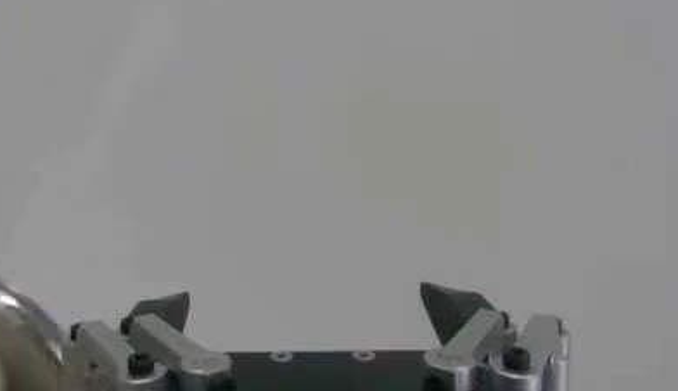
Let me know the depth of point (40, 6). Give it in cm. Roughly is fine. 70 centimeters
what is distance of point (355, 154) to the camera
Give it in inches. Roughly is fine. 21 inches
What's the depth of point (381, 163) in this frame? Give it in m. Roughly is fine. 0.53 meters
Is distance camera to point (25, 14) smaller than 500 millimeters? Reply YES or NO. NO
